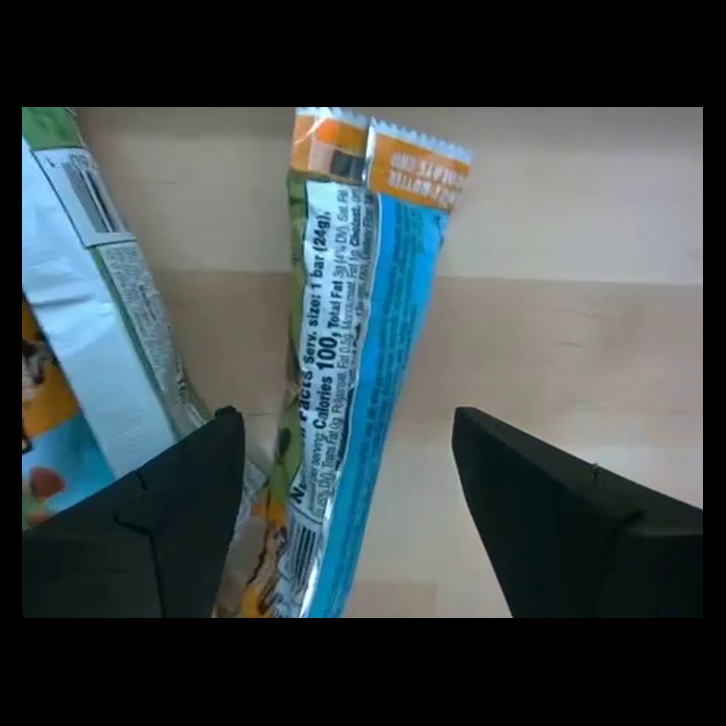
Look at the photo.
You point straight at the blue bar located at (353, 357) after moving 0.3 centimetres to the left and 2.1 centimetres up.
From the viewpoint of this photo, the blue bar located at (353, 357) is 9.7 centimetres away.
